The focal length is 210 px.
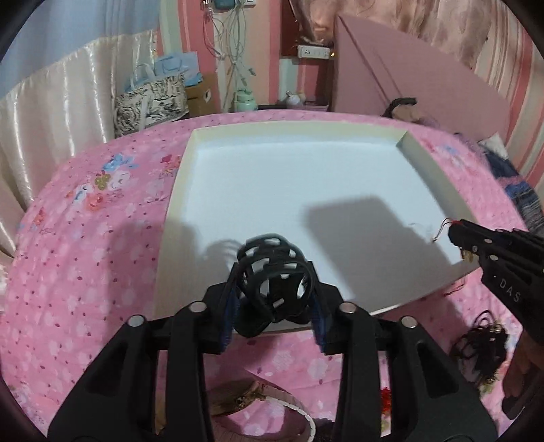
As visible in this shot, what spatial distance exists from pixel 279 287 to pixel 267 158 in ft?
0.63

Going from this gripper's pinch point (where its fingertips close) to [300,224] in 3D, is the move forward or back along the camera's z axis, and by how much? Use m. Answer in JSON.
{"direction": "forward", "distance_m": 0.066}

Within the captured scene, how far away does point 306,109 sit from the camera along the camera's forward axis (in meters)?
0.87

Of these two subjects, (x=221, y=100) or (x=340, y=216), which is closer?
(x=340, y=216)

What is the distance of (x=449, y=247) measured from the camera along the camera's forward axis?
17.7cm

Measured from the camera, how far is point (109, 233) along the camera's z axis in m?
0.18

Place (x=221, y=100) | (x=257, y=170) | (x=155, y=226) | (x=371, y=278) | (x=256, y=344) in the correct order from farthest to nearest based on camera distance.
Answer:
(x=221, y=100) > (x=257, y=170) > (x=155, y=226) > (x=371, y=278) > (x=256, y=344)

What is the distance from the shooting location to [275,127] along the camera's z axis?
0.26 m

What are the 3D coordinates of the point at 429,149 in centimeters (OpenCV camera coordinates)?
(28.4, -12.1, 28.5)

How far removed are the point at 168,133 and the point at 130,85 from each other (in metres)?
0.51

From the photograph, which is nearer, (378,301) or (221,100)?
(378,301)

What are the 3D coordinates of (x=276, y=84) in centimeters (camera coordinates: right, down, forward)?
(2.4, -62.2, 85.5)

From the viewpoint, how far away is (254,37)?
0.66 meters

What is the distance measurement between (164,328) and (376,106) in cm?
109.8

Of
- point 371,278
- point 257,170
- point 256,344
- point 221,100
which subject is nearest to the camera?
point 256,344

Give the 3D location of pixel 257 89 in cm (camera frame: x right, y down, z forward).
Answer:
(-6.5, -59.5, 86.0)

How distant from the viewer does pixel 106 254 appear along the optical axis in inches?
6.52

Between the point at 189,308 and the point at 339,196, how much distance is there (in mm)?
190

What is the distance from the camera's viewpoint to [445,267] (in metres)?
0.16

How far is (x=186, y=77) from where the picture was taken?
623 millimetres

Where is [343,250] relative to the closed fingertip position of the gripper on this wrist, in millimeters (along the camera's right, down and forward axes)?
(64, -5, 48)

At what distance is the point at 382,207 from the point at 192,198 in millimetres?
207

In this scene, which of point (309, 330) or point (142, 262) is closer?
point (309, 330)

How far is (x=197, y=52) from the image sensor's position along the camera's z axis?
674mm

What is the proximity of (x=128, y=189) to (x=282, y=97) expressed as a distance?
0.91m

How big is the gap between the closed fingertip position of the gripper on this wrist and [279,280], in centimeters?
4.0

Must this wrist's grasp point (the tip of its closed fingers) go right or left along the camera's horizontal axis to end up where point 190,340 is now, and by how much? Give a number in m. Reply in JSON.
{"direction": "left", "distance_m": 0.026}
